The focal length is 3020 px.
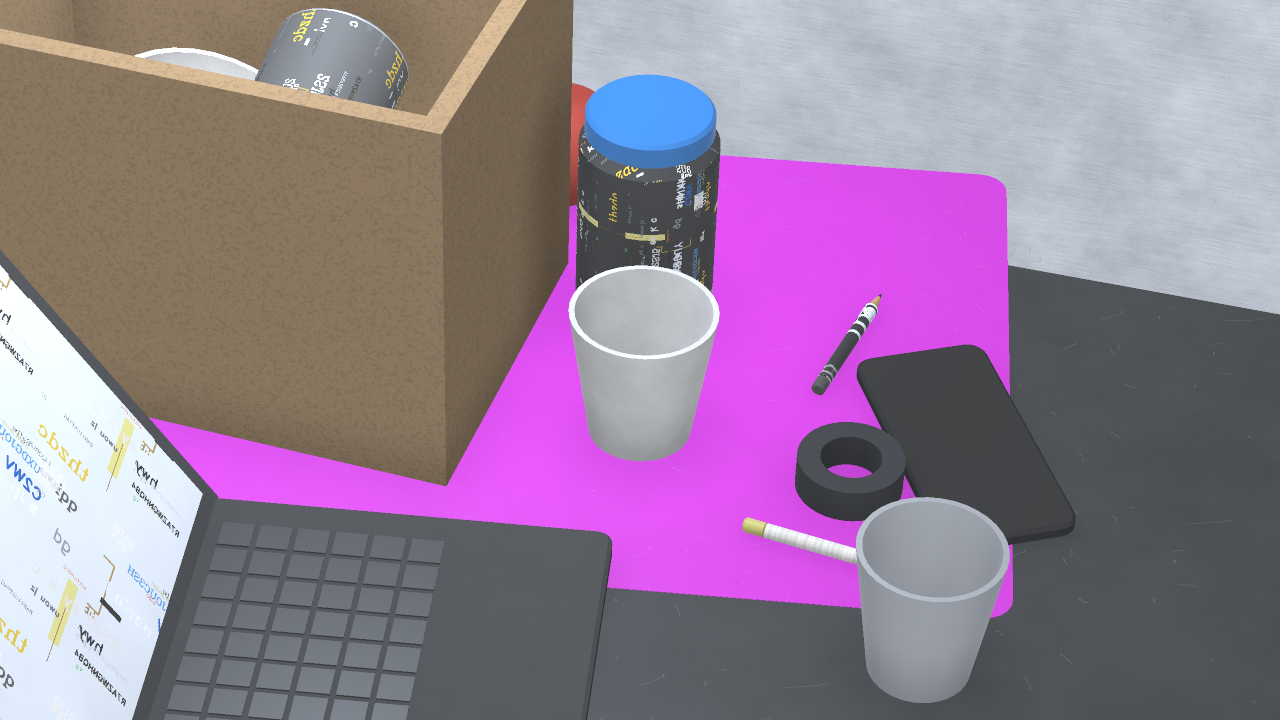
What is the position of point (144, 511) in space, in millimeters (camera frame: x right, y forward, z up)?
(-239, 1459, -73)

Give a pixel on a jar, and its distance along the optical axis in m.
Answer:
(648, 178), 1.566 m

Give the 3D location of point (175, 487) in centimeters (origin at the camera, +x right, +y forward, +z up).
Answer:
(-22.9, 149.0, -6.3)

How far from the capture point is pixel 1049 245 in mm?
2134

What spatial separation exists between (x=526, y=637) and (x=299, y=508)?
0.479 feet

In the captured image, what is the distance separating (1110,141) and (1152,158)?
0.031m

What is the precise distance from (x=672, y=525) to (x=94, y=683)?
12.39 inches

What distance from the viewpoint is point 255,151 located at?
57.13 inches

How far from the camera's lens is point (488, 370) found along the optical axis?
1581 mm

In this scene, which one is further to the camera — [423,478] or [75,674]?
[423,478]

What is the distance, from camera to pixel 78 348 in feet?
4.794

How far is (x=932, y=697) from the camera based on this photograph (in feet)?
4.717

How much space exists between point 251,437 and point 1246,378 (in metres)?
0.536

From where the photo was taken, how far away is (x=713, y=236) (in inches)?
63.82

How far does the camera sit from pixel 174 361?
1.554 metres

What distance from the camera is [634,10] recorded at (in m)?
2.103

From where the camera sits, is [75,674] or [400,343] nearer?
[75,674]

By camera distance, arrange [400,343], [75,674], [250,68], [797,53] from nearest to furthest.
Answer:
[75,674] < [400,343] < [250,68] < [797,53]
